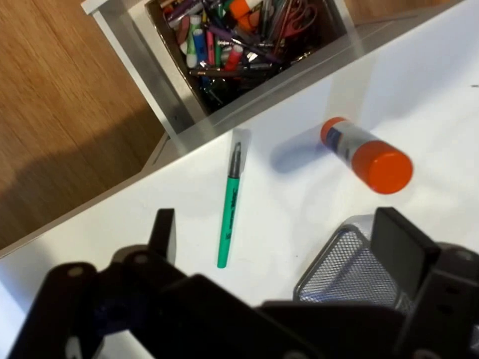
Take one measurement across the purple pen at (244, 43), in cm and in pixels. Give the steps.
Physical span ≈ 13.1 cm
Edge pixels: (206, 26), (282, 61)
Span in the image = √((282 - 206)² + (61 - 26)²) = 84 px
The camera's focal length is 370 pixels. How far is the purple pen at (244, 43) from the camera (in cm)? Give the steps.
Depth = focal length × physical span / span in the image = 370 × 13.1 / 84 = 57.7 cm
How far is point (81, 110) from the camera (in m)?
1.059
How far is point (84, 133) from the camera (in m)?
1.084
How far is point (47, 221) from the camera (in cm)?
120.1
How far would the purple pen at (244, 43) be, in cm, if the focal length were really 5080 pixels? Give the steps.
Depth = focal length × physical span / span in the image = 5080 × 13.1 / 84 = 792.2 cm
